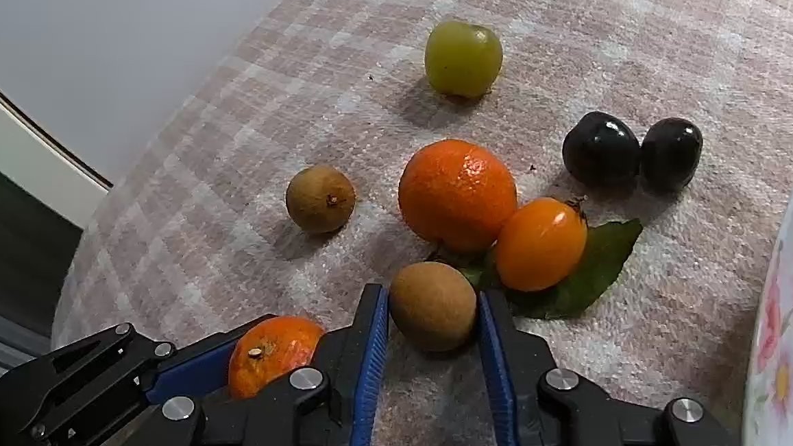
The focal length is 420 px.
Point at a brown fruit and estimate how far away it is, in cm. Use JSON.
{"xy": [434, 306], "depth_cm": 11.0}
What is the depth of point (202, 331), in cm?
15.3
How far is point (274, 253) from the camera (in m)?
0.163
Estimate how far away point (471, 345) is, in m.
0.121
